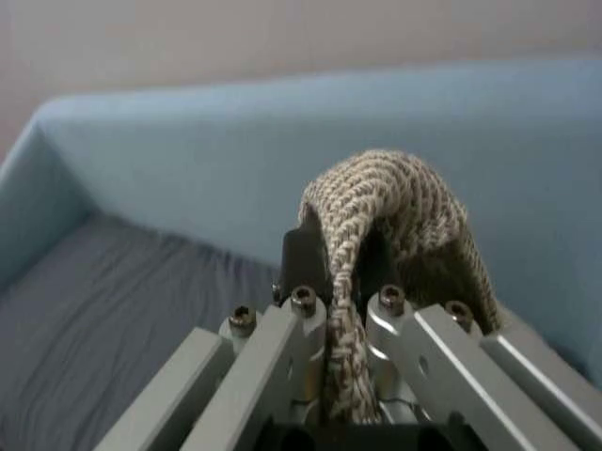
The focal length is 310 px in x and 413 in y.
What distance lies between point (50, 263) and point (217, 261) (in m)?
0.723

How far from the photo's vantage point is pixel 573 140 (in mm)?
431

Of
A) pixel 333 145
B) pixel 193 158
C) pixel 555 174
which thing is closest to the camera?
pixel 555 174

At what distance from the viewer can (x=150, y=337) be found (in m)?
0.830

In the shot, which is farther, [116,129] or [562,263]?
[116,129]

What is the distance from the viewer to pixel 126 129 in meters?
0.956

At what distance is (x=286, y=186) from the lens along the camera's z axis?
744mm

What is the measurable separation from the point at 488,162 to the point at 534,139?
2.50 inches

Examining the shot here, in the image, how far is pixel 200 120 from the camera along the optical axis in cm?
80.1

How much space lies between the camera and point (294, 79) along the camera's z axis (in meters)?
0.706

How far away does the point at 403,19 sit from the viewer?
57.2cm

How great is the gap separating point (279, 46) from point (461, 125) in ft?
1.405

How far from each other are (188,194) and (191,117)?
0.223m

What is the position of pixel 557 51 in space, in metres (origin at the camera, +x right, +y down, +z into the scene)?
(0.420, -0.214, 0.489)

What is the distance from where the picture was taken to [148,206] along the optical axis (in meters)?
1.141

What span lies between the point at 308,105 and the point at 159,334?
0.603m

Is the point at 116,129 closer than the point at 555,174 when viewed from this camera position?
No

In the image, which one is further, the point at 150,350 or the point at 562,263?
the point at 150,350

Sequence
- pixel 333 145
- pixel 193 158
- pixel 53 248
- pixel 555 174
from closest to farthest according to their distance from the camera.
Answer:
pixel 555 174, pixel 333 145, pixel 193 158, pixel 53 248

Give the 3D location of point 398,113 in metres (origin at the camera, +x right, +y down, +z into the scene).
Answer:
(0.183, -0.157, 0.556)

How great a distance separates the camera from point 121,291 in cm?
97.8

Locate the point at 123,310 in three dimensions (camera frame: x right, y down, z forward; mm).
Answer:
(-527, 189, 919)

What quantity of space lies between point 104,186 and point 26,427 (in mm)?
702
